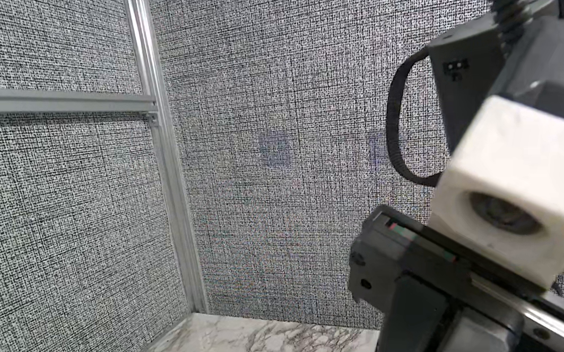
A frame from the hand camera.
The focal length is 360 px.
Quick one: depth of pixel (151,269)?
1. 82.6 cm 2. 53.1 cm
1
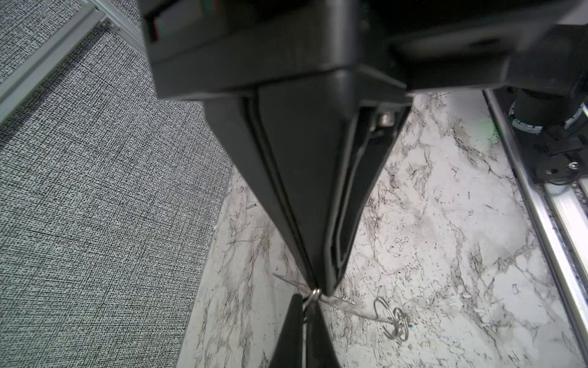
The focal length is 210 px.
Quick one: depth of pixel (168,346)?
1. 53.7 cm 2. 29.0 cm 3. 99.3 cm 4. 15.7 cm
1
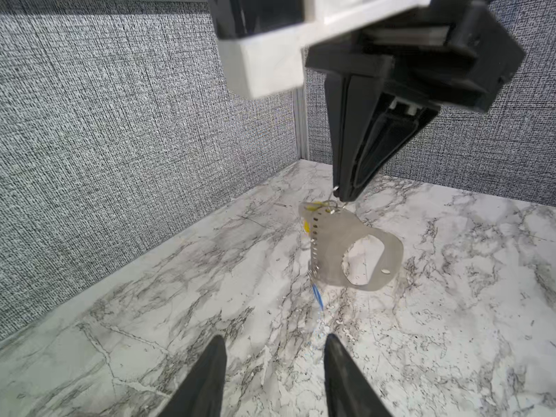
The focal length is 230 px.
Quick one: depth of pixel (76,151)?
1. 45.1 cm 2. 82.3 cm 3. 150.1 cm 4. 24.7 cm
1
